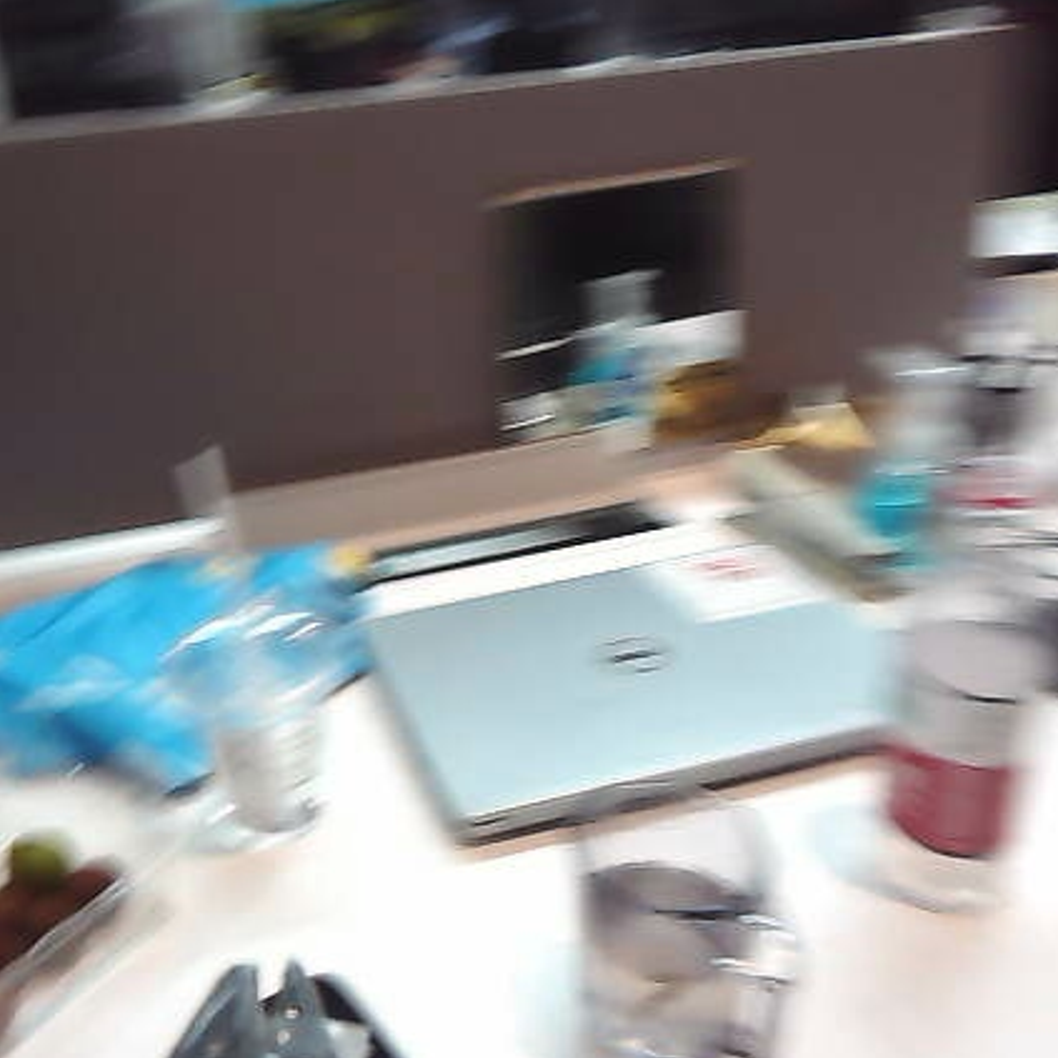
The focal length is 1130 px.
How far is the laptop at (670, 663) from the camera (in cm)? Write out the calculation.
Real span ≈ 32.4 cm
Endpoints: (400, 720), (872, 622)
Span in pixels = √((872 - 400)² + (720 - 622)²) = 482 px
Distance from the camera = focal length · real span / span in pixels = 1130 · 32.4 / 482 = 76.0 cm
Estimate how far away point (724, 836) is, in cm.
48.4
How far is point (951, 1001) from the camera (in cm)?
50.7
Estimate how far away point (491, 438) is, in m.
1.028
